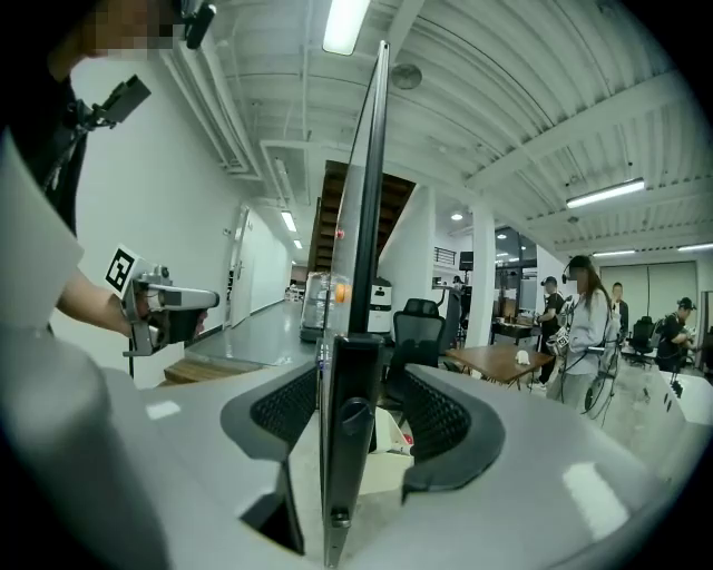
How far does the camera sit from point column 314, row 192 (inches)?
96.3 in
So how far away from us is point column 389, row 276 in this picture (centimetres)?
286.7 cm
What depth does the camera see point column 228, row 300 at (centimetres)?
237.4 cm
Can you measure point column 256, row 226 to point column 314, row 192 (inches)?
56.0 in
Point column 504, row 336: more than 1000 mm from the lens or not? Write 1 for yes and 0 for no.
1
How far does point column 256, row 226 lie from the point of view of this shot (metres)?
2.905 m
